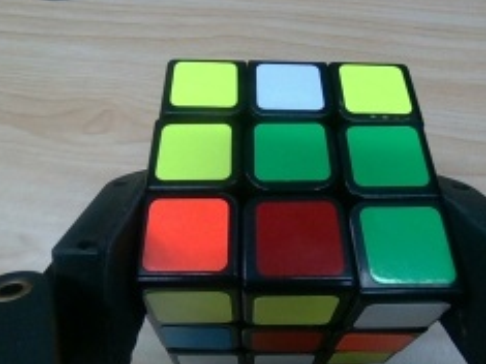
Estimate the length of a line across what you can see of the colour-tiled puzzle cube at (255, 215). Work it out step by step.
True span: about 4.9 cm
Endpoints: (145, 215), (441, 215)
Apparent span = 441 - 145 = 296 px
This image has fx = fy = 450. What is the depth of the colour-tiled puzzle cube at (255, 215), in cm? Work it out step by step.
Distance = focal length * true span / apparent span = 450 * 4.9 / 296 = 7.4 cm
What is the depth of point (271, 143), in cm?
8.1
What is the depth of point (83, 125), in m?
0.188
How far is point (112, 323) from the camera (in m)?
0.068
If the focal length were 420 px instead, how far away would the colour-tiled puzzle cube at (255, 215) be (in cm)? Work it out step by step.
Distance = focal length * true span / apparent span = 420 * 4.9 / 296 = 7.0 cm
